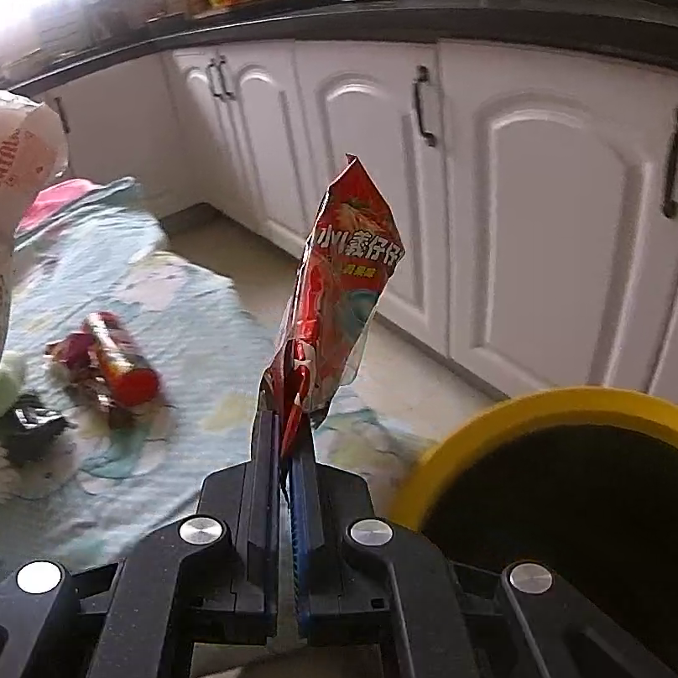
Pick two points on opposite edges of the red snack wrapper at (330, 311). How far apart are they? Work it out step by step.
Actual size ≈ 2.0 cm
Opposite edges: (293, 298), (367, 325)
Apparent size = sqrt((367 - 293)^2 + (325 - 298)^2) = 79 px
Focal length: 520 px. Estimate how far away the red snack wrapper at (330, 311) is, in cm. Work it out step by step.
Distance from the camera = focal length * actual size / apparent size = 520 * 2.0 / 79 = 13.2 cm
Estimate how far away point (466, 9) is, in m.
0.56
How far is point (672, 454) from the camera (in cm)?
27.7
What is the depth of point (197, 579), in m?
0.07
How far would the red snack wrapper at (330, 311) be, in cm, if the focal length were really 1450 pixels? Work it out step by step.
Distance from the camera = focal length * actual size / apparent size = 1450 * 2.0 / 79 = 36.7 cm
